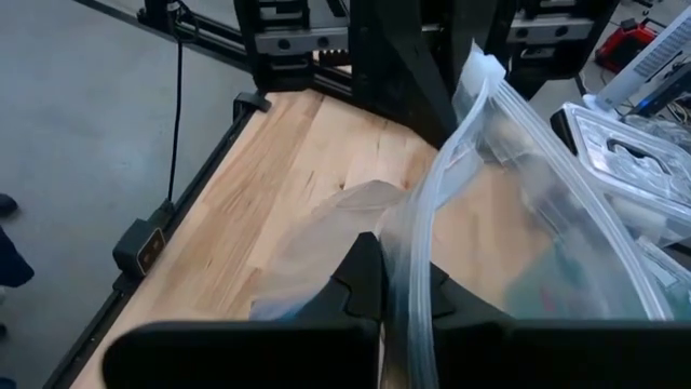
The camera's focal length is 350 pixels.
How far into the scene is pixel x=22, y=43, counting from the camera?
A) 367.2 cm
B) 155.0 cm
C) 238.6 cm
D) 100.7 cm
B) 155.0 cm

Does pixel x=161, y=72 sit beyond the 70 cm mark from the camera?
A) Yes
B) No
A) Yes

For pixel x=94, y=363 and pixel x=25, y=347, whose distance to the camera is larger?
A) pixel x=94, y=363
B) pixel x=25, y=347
B) pixel x=25, y=347

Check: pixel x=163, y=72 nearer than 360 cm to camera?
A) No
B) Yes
B) Yes

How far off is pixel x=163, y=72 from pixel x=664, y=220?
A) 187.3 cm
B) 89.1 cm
A) 187.3 cm

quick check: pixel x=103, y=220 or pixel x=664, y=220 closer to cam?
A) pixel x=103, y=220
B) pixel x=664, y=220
B) pixel x=664, y=220

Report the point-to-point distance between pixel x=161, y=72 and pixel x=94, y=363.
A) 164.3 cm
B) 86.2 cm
A) 164.3 cm

